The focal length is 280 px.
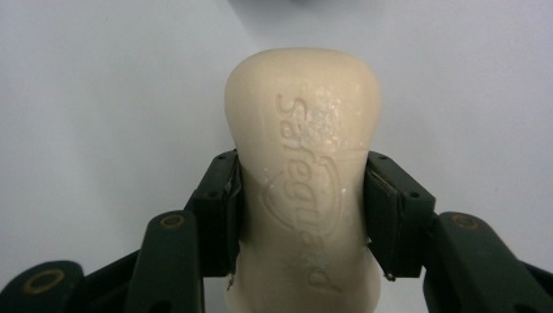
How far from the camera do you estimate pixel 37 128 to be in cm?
17.3

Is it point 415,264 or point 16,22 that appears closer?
point 415,264

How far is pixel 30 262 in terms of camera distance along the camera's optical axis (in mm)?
166

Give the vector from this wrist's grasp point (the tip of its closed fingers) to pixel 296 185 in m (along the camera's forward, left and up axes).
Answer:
(-0.034, 0.003, -0.002)

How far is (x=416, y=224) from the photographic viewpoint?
69 millimetres

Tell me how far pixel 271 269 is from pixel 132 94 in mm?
148

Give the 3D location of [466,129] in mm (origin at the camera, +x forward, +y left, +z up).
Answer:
(171, -115, 16)

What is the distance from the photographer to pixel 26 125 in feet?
0.570

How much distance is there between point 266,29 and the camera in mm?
178

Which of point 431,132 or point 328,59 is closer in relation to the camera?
point 328,59

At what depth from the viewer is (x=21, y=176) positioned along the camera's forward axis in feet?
0.560

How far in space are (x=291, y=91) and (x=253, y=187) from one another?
0.029 meters

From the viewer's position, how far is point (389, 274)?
2.88 inches

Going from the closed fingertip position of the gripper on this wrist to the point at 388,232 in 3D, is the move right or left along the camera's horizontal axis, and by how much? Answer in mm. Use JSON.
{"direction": "right", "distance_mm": 20}

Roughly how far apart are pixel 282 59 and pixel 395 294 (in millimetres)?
151

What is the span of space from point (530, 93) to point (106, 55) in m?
0.264

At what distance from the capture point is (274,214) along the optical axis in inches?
3.11

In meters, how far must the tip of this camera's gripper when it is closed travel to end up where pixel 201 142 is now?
0.081

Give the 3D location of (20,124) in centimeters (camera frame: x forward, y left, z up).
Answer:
(17.4, 15.8, 2.0)

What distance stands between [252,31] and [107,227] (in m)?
0.148

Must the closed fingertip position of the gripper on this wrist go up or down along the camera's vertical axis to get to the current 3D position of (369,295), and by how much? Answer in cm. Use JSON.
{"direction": "down", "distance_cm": 3.5}

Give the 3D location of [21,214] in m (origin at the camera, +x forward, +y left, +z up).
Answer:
(0.168, 0.152, -0.035)

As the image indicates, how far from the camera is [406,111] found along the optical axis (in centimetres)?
17.2

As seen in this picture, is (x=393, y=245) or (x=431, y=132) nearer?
(x=393, y=245)
